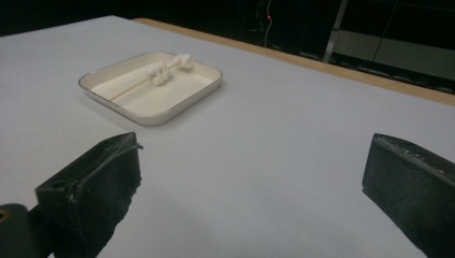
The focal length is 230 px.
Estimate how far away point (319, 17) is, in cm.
154.5
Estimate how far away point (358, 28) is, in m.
1.468
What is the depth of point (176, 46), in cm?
46.1
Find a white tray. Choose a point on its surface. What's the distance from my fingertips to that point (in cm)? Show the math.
Where the fingertips would meet: at (245, 146), depth ≈ 11.2 cm
White tray: at (150, 103), depth ≈ 29.6 cm
Ahead = object depth - fingertip depth = 29.6 - 11.2 = 18.4 cm
Right of the fingertips ≈ -10.5 cm
Down from the fingertips ≈ -4.1 cm
Total distance = √(ahead² + right² + down²) = √(18.4² + (-10.5)² + (-4.1)²) = 21.6 cm
